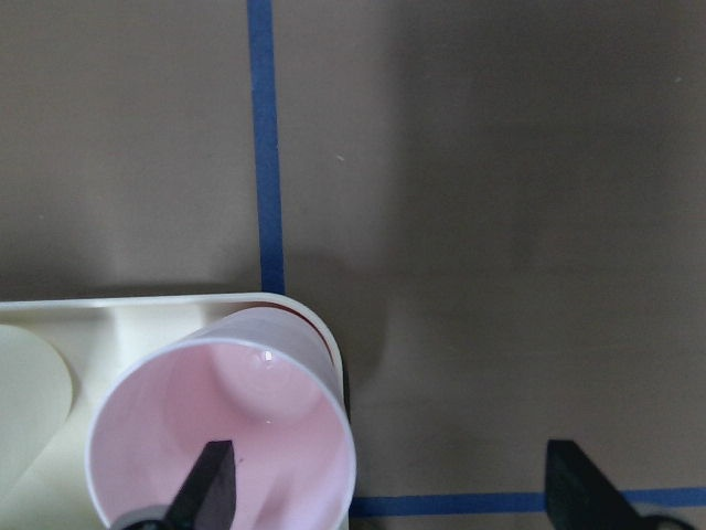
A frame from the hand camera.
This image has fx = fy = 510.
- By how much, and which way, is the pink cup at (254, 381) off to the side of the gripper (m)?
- It's 0.058 metres to the left.
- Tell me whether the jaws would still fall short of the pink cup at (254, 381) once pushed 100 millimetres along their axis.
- nope
